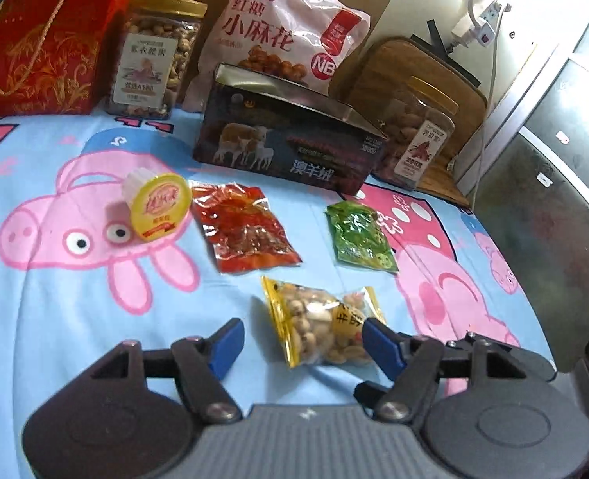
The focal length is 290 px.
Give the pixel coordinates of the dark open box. (284,143)
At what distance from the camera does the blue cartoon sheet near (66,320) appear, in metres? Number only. 0.121
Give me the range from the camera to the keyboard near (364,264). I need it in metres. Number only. not in frame
